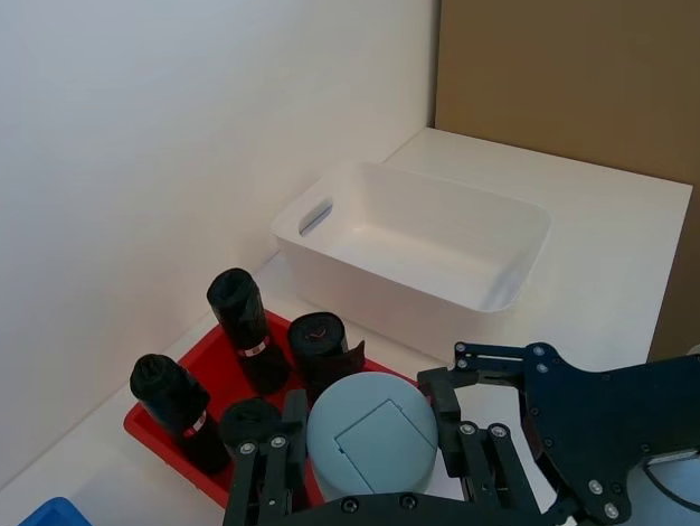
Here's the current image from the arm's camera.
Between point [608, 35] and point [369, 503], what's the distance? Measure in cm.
79.8 centimeters

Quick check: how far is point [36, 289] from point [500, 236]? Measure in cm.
52.3 centimeters

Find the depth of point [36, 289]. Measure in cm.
40.5 centimeters

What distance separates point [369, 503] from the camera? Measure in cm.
13.6 centimeters

